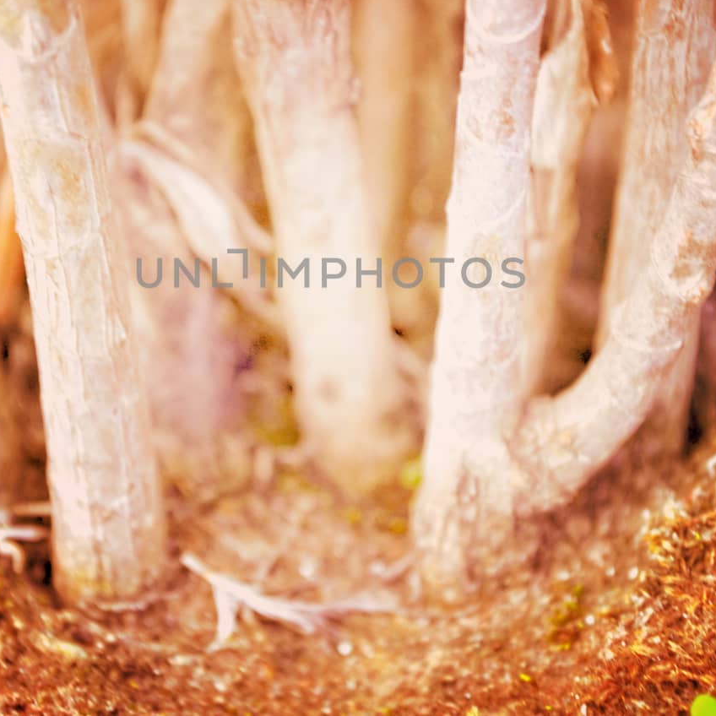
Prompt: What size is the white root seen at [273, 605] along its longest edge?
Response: 2.5in

